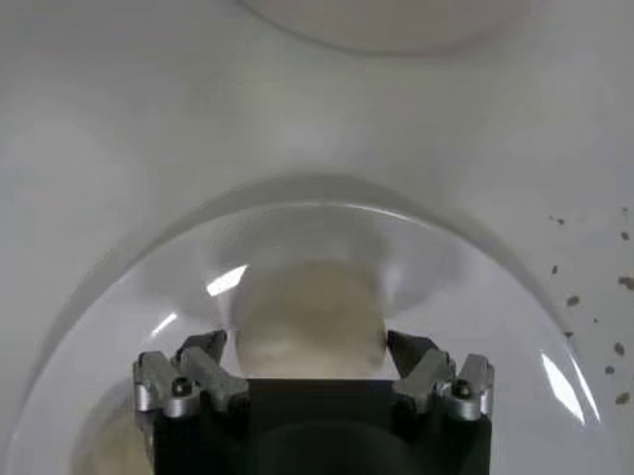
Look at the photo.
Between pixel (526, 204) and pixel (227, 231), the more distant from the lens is pixel (526, 204).
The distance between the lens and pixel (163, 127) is 251 mm.
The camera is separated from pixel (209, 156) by 252 mm.
